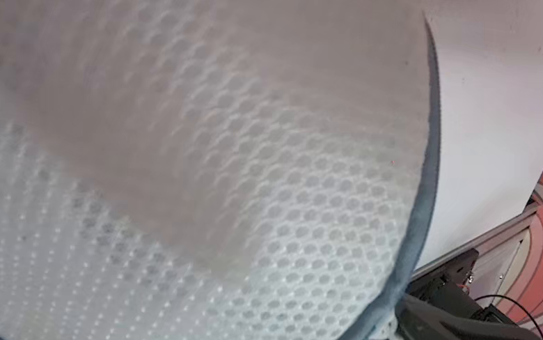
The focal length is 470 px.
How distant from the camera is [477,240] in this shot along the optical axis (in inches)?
23.66

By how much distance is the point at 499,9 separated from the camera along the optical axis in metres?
0.346

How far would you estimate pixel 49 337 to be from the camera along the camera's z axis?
0.468 feet

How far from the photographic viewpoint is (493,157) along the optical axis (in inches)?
19.40

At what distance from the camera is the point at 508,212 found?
2.062ft

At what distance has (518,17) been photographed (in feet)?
1.207

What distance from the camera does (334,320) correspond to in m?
0.131
